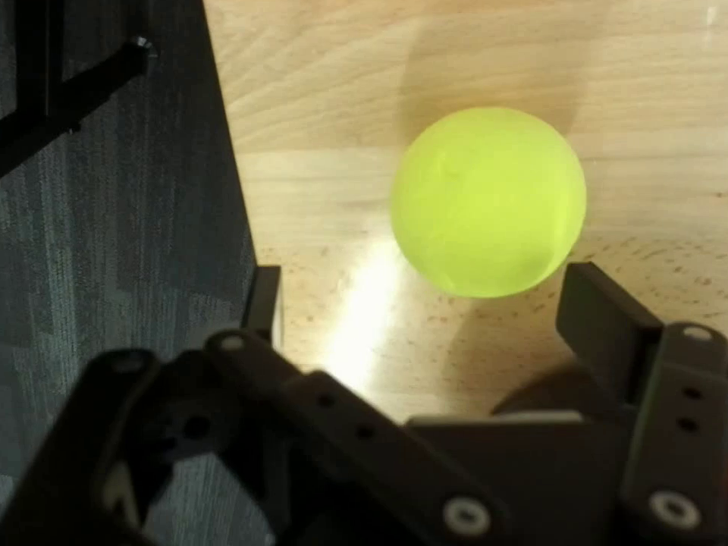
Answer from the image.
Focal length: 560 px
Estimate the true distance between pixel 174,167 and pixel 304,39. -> 98 centimetres
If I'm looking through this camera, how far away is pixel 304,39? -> 19 centimetres
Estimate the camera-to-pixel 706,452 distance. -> 8 centimetres
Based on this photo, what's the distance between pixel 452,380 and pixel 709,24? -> 16 centimetres
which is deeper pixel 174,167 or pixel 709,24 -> Pixel 174,167
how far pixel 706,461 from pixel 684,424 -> 1 centimetre
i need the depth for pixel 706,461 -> 8 centimetres
